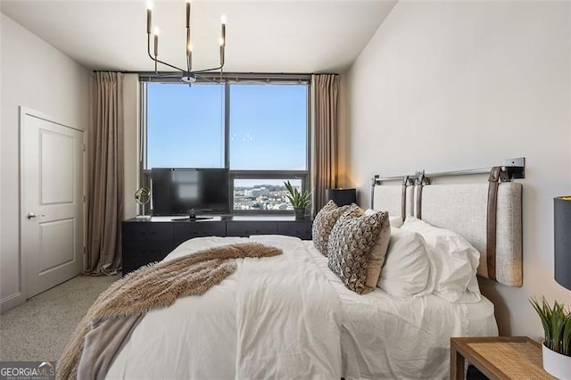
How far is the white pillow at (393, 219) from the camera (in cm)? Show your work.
Endpoints: (364, 213), (403, 222)
Actual span ≈ 27.3 cm
Apparent span = √((403 - 364)² + (222 - 213)²) = 40 px
Focal length ≈ 280 px
Distance from the camera = focal length · actual span / apparent span = 280 · 27.3 / 40 = 191.1 cm
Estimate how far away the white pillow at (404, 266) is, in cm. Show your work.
Endpoints: (414, 232), (399, 297)
Actual span ≈ 33.0 cm
Apparent span = √((414 - 399)² + (297 - 232)²) = 67 px
Distance from the camera = focal length · actual span / apparent span = 280 · 33.0 / 67 = 137.9 cm
